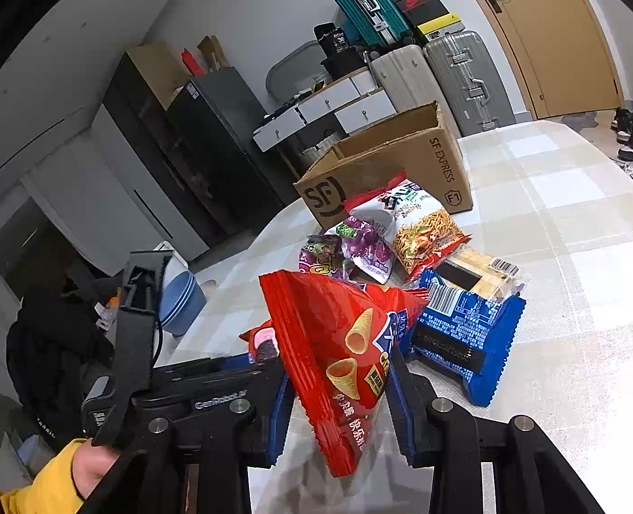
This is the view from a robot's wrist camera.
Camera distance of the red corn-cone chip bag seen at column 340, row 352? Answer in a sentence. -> The red corn-cone chip bag seen at column 340, row 352 is at a depth of 3.5 inches.
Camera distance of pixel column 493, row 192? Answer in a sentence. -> Pixel column 493, row 192 is at a depth of 11.0 inches.
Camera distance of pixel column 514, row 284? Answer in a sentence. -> Pixel column 514, row 284 is at a depth of 6.7 inches.
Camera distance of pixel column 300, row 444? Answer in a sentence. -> Pixel column 300, row 444 is at a depth of 6.8 inches.
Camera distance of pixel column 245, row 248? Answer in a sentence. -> Pixel column 245, row 248 is at a depth of 97.1 inches.
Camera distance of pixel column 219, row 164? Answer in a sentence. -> Pixel column 219, row 164 is at a depth of 87.2 inches.
